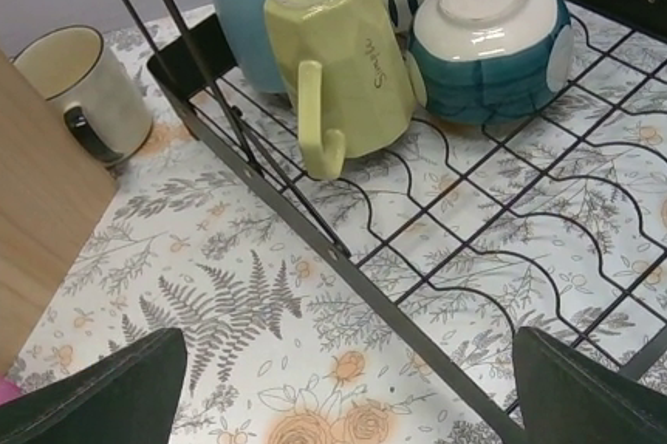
For the bowl at x=491, y=45 to get to the cream mug at x=70, y=65, it must be dragged across the image to the left.
To place the cream mug at x=70, y=65 at the yellow-green mug at x=331, y=37, the robot would have to move it horizontally to the right in the image.
